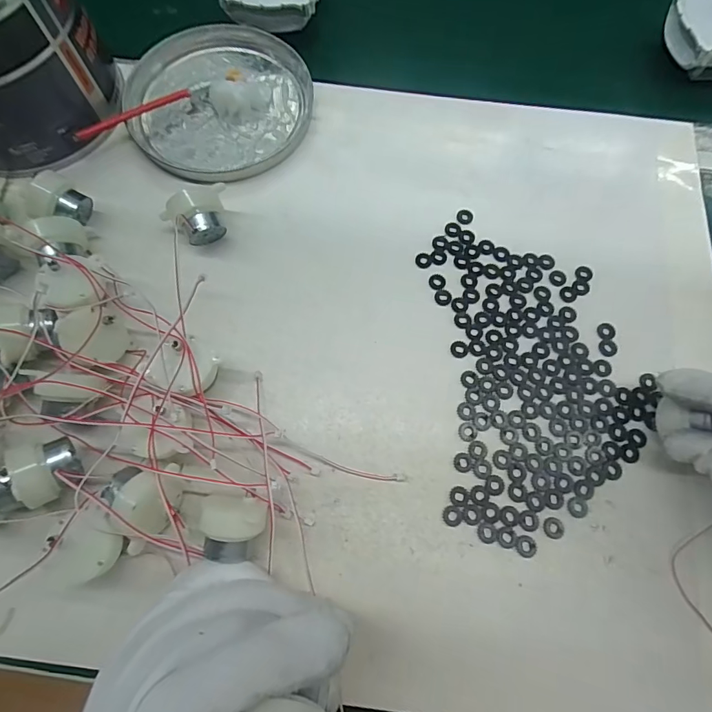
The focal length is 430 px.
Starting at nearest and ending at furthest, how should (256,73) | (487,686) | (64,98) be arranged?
1. (487,686)
2. (64,98)
3. (256,73)

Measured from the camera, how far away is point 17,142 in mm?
271

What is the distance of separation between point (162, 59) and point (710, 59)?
15.49 inches

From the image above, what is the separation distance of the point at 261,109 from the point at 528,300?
0.233 metres

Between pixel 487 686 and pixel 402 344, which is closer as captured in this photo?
pixel 487 686

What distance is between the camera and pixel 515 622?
21.3 centimetres

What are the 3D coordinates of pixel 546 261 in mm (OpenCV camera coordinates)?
(123, -61, 278)

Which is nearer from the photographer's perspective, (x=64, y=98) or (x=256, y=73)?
(x=64, y=98)

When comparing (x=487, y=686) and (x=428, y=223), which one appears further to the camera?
(x=428, y=223)

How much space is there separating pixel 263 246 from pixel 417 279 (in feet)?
0.330

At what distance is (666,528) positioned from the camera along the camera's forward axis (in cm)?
22.8

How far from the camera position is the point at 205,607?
17.7 centimetres

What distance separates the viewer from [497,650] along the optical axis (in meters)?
0.209

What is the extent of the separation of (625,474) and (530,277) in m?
0.127

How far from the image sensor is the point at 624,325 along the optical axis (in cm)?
26.4

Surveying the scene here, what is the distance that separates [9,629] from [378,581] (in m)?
0.185

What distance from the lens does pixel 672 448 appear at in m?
0.221

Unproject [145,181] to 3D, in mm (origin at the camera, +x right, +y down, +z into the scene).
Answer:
(-145, -120, 295)

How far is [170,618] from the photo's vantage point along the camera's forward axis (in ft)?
0.569

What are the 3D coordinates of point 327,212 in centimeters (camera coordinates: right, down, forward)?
(-1.9, -9.7, 29.0)

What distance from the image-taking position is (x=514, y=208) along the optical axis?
0.950 ft

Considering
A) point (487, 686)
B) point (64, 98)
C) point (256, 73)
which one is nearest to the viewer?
point (487, 686)

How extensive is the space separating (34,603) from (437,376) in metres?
0.242
